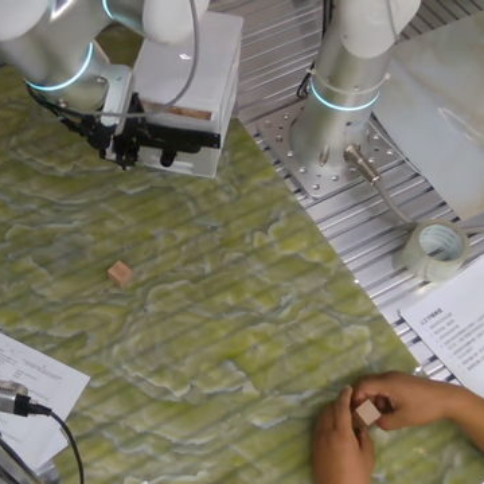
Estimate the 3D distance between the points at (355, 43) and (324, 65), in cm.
8.8
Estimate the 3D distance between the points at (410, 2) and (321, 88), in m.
0.226
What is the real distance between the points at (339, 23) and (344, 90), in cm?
13.5
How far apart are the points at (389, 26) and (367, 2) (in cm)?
6.2
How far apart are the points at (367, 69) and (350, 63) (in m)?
0.032
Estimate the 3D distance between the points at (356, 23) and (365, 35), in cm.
3.0
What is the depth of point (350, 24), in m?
0.952
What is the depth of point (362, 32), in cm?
96.2
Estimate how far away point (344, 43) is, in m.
0.996
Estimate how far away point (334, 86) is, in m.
1.079
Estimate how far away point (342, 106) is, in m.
1.109
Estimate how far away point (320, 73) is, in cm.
108.8
